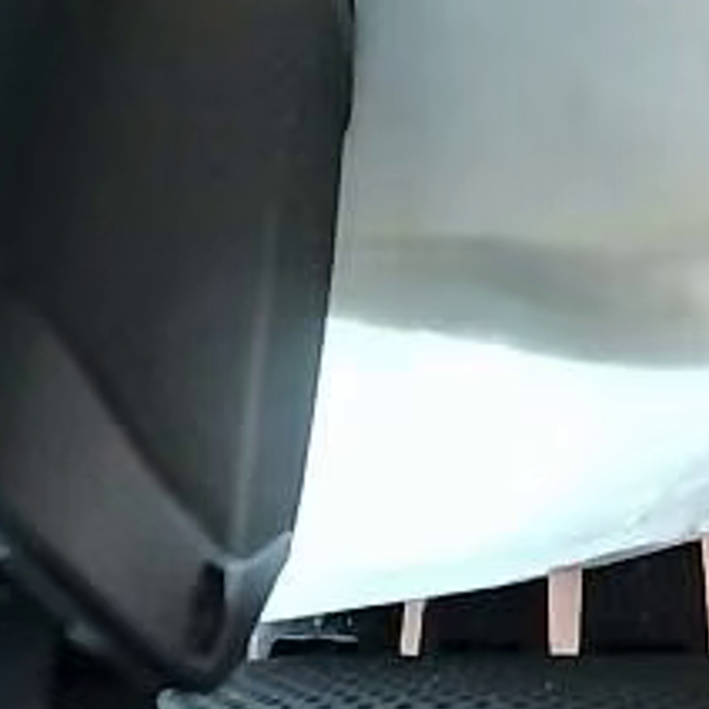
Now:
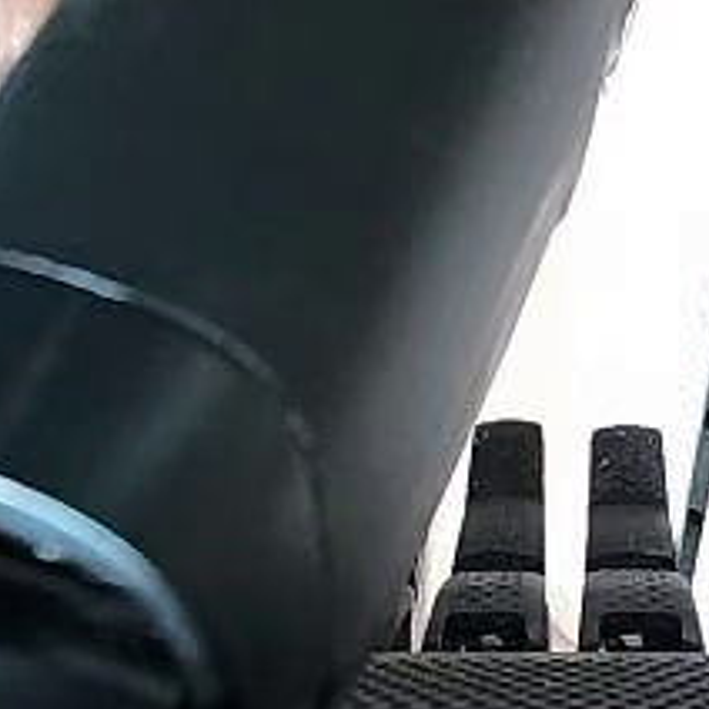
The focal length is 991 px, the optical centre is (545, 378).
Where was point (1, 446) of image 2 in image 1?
on the gripper
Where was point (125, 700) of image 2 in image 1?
on the gripper
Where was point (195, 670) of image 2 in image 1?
on the gripper
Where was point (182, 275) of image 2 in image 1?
on the gripper
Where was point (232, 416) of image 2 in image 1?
on the gripper
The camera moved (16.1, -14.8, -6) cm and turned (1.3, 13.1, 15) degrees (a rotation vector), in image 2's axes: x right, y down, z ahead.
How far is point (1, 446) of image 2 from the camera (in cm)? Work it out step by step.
Same point in image 1: it moves with the camera, so can't triangulate
Estimated depth ≈ 5.1 cm
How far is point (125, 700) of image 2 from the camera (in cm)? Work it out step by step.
Same point in image 1: it moves with the camera, so can't triangulate
Estimated depth ≈ 5.4 cm
